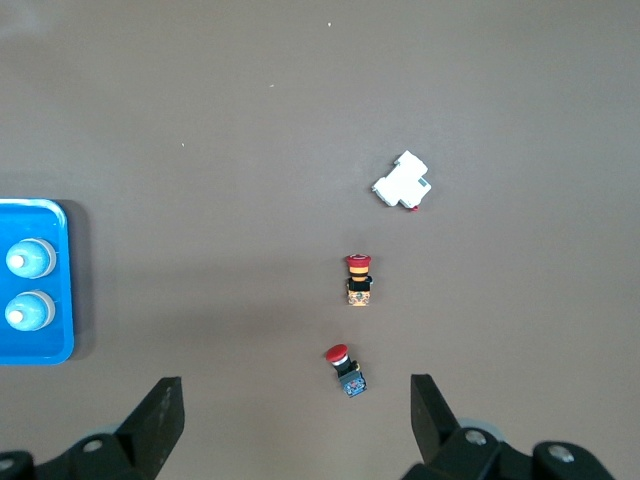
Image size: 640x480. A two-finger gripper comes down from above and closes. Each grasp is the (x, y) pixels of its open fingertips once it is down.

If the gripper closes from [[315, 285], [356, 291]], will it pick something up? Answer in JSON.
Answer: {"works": false, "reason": "finger_hits_object"}

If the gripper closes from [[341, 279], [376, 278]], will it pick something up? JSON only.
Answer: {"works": true}

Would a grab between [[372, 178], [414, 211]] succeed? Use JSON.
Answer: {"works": true}

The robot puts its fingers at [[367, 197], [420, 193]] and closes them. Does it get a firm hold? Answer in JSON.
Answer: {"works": false, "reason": "finger_hits_object"}

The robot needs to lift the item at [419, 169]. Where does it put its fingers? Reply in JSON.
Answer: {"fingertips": [[395, 153], [408, 209]]}

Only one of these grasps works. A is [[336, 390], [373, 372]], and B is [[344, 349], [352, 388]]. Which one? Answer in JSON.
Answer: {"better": "A", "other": "too_narrow"}

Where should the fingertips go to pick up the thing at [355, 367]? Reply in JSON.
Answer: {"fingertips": [[332, 376], [363, 359]]}

